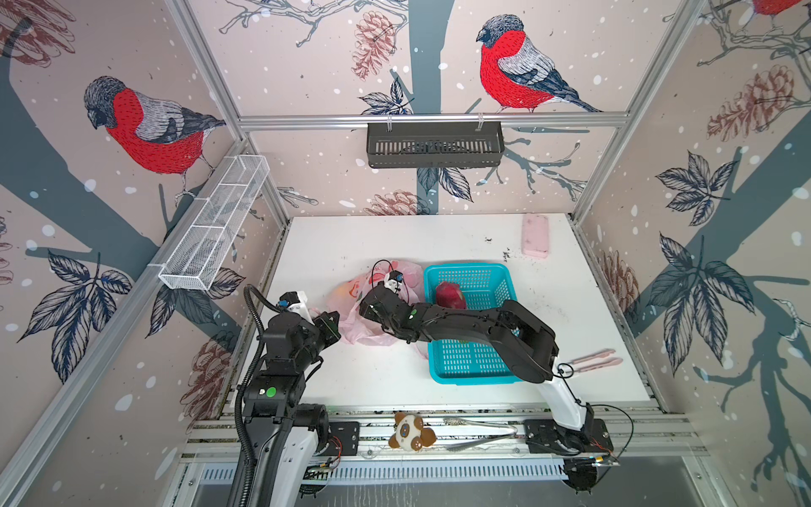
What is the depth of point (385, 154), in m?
0.957
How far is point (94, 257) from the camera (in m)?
0.557
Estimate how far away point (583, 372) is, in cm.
83.6
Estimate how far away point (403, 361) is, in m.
0.882
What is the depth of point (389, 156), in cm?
95.5
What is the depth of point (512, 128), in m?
1.023
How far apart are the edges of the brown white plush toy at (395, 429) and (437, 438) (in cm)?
10.5
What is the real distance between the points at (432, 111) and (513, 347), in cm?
76.9
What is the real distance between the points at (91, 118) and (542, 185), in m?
1.248
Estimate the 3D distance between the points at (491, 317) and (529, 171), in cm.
77.3
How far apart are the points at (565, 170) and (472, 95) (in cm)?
46.3
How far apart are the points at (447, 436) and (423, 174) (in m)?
0.838
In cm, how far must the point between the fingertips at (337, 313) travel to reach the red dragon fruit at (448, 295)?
33.4
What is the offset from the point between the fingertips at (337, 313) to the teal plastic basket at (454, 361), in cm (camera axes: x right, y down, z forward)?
30.4, 16.1, 11.2
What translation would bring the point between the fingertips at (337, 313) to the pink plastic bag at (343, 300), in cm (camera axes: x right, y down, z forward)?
-2.4, -0.1, 17.3
